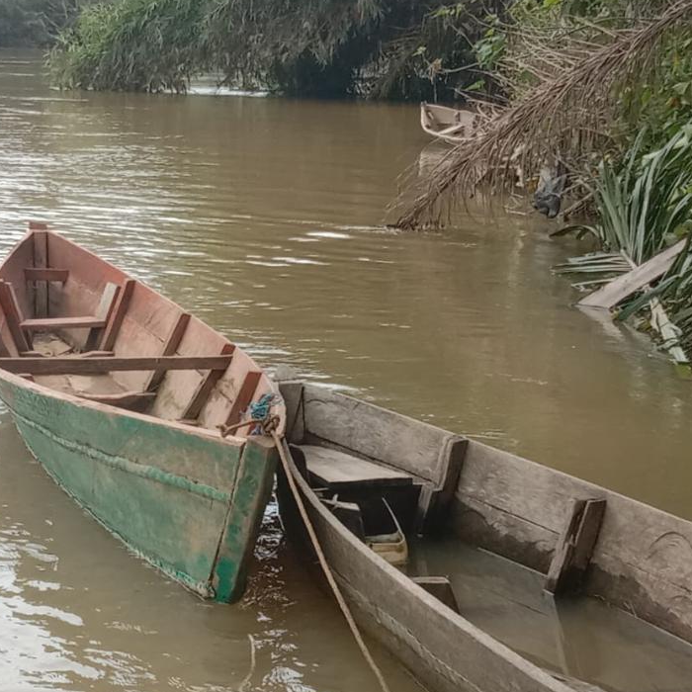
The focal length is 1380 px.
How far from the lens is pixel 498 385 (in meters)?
8.71

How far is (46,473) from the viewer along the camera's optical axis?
673cm

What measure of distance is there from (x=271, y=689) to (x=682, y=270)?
6085 mm

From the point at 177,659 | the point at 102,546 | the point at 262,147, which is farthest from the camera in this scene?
the point at 262,147

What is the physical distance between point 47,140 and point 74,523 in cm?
1614

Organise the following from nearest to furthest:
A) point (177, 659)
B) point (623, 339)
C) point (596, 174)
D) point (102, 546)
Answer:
point (177, 659)
point (102, 546)
point (623, 339)
point (596, 174)

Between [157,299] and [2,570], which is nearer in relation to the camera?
[2,570]

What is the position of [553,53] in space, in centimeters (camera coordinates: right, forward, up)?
(151, 1018, 213)

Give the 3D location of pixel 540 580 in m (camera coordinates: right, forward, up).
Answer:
(0.79, 5.64, -0.96)

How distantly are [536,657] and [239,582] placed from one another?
3.75 feet

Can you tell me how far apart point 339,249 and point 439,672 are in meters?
8.75

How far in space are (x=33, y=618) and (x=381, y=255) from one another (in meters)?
8.07

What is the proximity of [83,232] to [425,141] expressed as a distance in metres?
10.9

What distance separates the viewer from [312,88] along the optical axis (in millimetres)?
33459

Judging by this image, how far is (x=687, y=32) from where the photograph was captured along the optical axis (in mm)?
9547

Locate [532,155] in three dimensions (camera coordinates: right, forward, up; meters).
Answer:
(1.45, 10.84, 1.48)

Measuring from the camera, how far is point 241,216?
14671 mm

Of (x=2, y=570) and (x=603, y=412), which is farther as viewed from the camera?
(x=603, y=412)

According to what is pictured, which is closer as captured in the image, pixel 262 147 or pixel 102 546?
pixel 102 546

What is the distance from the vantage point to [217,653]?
16.4 ft

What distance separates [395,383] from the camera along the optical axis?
8.63 m

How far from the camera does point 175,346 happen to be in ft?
24.1

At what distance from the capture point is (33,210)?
48.8 ft
